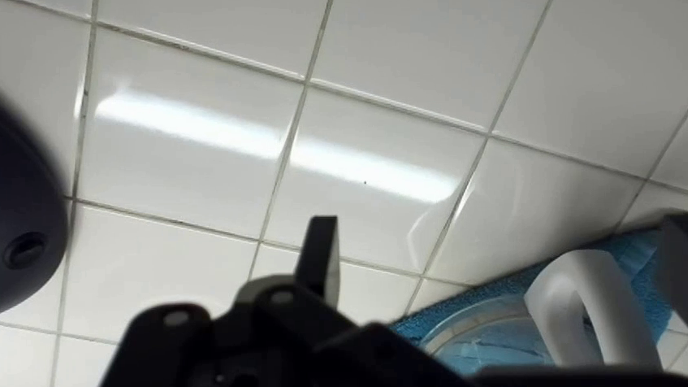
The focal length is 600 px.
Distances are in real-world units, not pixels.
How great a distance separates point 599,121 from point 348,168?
0.151 metres

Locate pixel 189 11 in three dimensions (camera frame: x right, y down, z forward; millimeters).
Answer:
(-79, -94, 309)

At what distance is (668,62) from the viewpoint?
32.1 cm

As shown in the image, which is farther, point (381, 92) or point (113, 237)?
point (113, 237)

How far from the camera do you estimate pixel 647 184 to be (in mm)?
364

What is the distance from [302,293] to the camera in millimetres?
119

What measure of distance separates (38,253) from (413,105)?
229 millimetres

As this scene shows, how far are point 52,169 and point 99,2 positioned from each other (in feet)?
0.350

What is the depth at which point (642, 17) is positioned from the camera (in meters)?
0.307

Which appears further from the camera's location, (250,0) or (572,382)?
(250,0)

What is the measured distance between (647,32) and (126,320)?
0.376 meters

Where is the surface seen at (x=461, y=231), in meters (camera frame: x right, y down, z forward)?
(0.077, 0.024, 0.384)

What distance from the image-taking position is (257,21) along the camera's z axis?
31.1 centimetres

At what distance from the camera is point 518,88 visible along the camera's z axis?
1.081 ft

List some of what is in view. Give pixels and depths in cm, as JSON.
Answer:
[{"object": "handle", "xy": [625, 320], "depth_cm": 29.8}]

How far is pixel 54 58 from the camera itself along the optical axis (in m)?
0.324

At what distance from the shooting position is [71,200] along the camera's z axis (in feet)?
1.214
